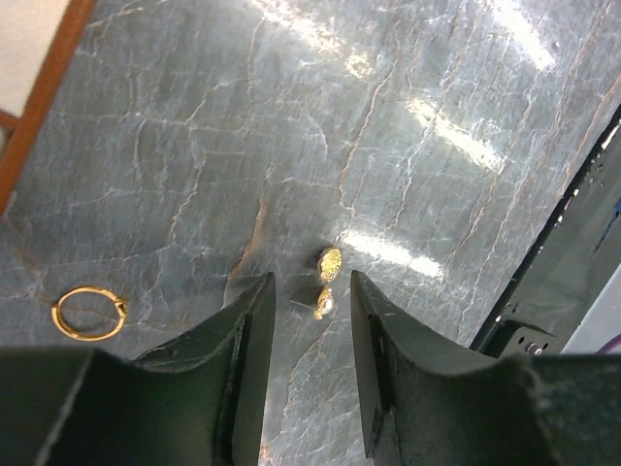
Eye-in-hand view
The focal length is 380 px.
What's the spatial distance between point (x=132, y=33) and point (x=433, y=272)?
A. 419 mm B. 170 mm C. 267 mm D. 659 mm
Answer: B. 170 mm
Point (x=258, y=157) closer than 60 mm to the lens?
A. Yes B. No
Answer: B. No
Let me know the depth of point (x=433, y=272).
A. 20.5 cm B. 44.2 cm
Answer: A. 20.5 cm
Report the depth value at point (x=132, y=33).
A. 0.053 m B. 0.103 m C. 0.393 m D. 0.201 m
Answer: B. 0.103 m
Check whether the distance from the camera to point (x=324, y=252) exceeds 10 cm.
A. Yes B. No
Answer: A. Yes
